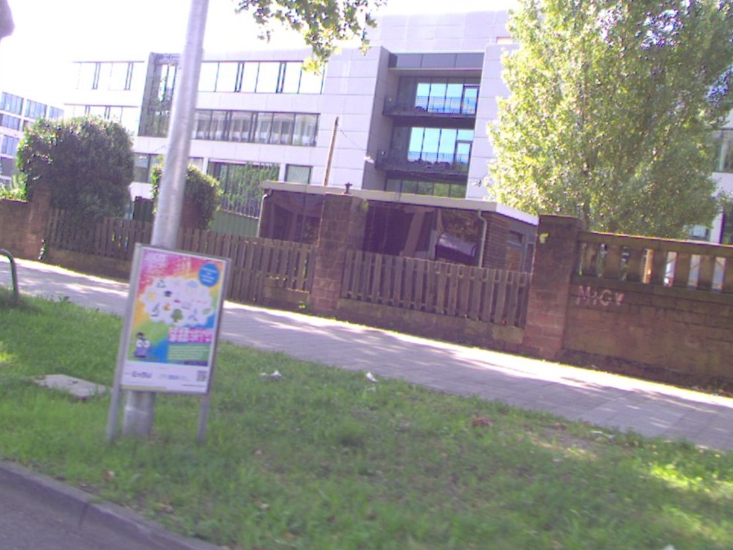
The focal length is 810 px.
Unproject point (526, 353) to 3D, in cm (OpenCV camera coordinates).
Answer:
(293, 137, 1500)

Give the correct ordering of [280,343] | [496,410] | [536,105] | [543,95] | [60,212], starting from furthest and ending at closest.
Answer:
[536,105] → [543,95] → [60,212] → [280,343] → [496,410]

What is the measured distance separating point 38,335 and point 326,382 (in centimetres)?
312

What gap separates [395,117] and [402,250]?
42.2 meters

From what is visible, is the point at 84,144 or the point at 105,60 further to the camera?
the point at 105,60

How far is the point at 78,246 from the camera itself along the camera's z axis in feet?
68.0

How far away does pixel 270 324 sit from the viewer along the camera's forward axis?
14.0 meters

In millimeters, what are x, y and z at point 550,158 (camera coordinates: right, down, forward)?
(5801, -3540, 25708)

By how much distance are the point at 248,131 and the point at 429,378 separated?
61.2 metres

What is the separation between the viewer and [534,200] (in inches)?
1036

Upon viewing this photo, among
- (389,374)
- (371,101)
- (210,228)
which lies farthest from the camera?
(371,101)

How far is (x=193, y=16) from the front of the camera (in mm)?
5210

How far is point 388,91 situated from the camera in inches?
2276

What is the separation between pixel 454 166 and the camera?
56121 millimetres

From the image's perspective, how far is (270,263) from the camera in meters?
18.0

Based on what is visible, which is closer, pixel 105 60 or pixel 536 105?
pixel 536 105

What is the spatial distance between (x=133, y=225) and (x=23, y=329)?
11.5 meters

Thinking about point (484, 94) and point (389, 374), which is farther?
point (484, 94)

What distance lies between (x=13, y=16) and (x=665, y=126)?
20.4 metres

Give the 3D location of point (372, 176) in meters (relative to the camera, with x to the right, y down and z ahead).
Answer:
(0.40, -6.75, 57.27)

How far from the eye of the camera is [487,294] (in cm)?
1551

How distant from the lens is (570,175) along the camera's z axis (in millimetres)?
28934

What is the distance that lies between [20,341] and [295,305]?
9608 millimetres
